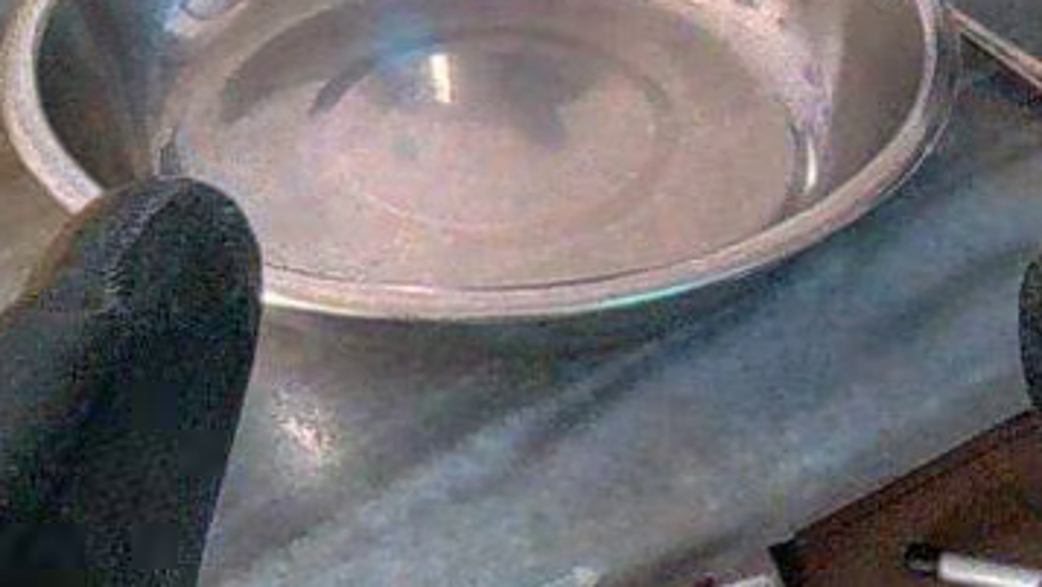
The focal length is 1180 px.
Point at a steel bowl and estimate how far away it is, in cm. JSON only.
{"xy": [497, 71], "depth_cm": 23.8}
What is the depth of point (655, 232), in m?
0.203
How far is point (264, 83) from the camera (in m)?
0.229
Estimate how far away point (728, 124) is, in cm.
22.5
